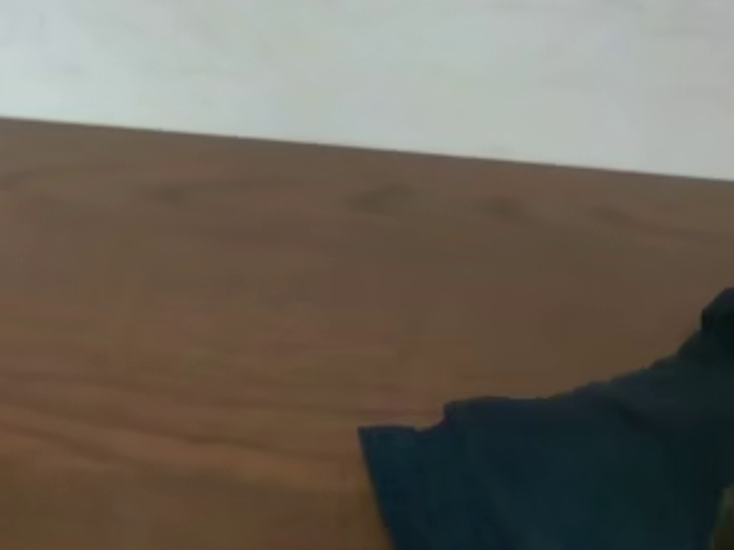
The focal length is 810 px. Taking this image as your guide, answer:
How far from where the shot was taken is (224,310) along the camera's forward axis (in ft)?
1.372

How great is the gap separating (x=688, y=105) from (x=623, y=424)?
324 mm

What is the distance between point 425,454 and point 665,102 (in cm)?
36.9

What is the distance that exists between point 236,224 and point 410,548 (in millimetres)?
256

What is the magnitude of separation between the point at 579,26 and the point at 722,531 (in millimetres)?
510

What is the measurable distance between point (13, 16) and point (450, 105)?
323 millimetres

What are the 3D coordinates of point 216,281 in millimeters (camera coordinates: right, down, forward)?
(-83, 3, 440)

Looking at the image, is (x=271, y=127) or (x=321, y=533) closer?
(x=321, y=533)

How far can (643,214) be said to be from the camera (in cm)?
55.7

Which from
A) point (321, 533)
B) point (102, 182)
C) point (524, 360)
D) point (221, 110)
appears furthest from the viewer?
point (221, 110)

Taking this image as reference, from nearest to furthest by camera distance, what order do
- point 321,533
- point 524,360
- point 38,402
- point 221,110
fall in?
1. point 321,533
2. point 38,402
3. point 524,360
4. point 221,110

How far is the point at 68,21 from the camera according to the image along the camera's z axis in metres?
0.560

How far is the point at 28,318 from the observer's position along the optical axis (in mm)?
395

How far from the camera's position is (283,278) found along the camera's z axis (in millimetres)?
449

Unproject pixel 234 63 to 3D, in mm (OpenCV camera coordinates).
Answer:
(-97, -154, 574)

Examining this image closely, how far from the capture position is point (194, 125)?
600 millimetres

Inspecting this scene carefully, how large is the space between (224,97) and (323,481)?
0.350m

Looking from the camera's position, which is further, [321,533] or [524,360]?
[524,360]

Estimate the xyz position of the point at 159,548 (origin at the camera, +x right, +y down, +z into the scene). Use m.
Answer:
(-0.076, 0.100, 0.290)

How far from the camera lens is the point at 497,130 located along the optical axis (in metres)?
0.596

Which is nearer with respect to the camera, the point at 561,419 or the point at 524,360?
the point at 561,419

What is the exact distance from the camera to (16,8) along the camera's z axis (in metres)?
0.557

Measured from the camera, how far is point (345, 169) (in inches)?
22.69
